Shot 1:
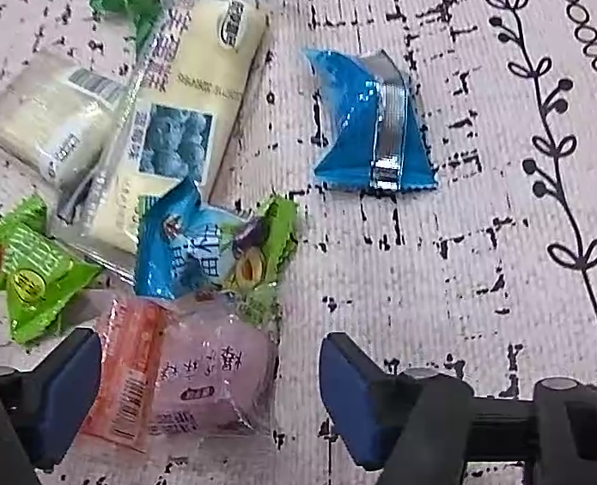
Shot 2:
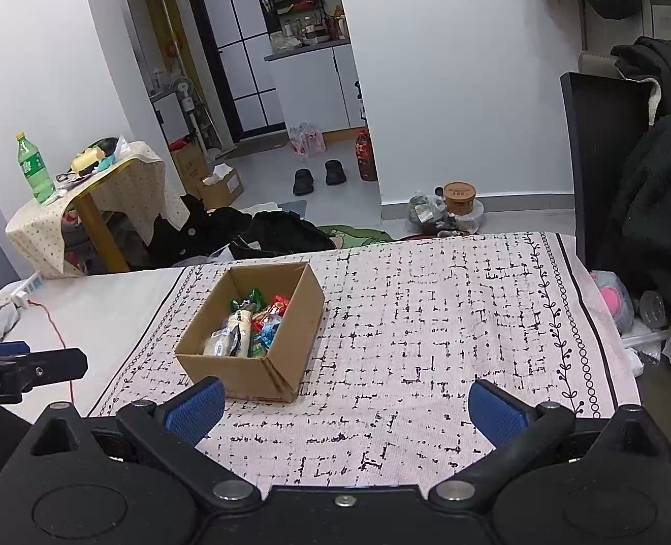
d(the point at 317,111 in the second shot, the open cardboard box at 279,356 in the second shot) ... 2495 millimetres
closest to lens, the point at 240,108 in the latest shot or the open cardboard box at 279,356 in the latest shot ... The open cardboard box at 279,356 in the latest shot
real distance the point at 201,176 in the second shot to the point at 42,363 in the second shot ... 2289 millimetres
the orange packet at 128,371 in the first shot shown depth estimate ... 209 millimetres
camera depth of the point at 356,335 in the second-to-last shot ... 203 millimetres
